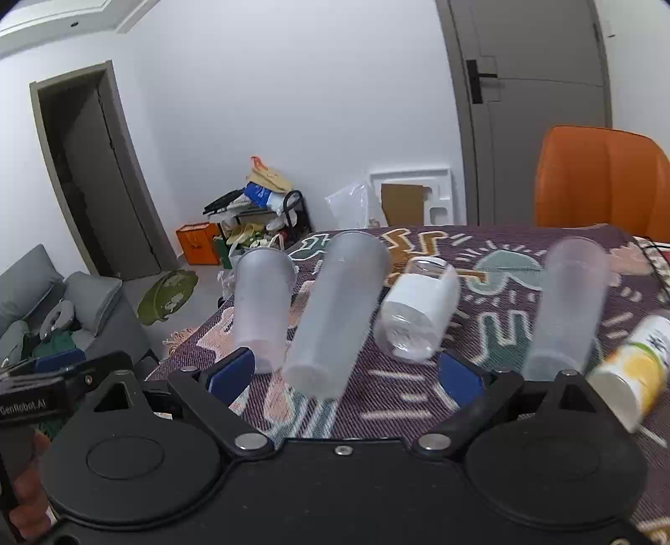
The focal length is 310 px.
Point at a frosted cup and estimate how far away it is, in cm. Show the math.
Pixel: (264, 273)
Opposite edges: (234, 309), (289, 311)
Size in the image = √((289 - 234)² + (311 - 309)²) = 55 px
True size ≈ 6.1 cm
Distance from the camera = focal length · true size / size in the image = 310 · 6.1 / 55 = 34.4 cm
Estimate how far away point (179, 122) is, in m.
1.890
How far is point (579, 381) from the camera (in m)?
0.070
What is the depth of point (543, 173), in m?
0.550
